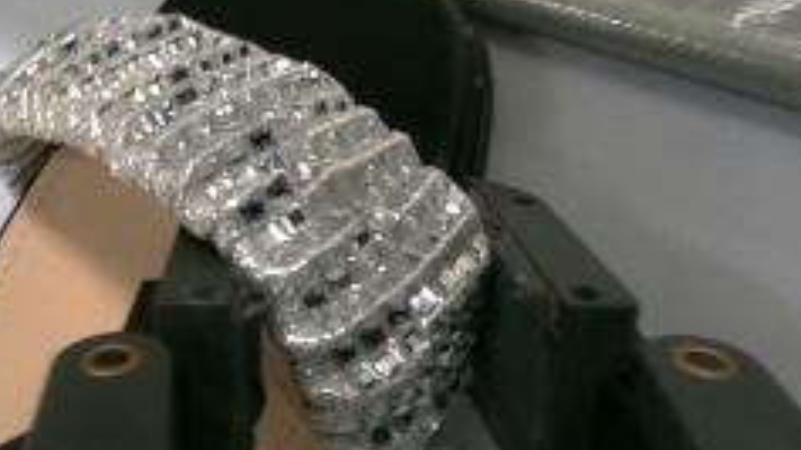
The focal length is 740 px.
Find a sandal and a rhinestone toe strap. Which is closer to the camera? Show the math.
Sandal: pixel (326, 5), depth ~ 13.1 cm
Rhinestone toe strap: pixel (214, 120), depth ~ 8.6 cm
Compare the depths: 8.6 < 13.1
Closer: rhinestone toe strap
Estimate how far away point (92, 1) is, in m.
0.190
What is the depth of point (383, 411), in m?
0.079
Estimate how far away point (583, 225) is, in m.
0.120
